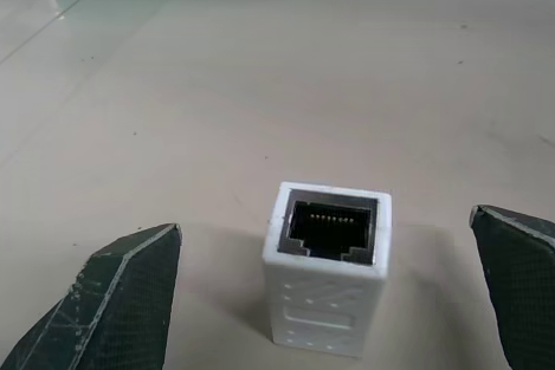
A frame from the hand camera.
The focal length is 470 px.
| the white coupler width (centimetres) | 2.0 |
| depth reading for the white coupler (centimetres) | 7.8 |
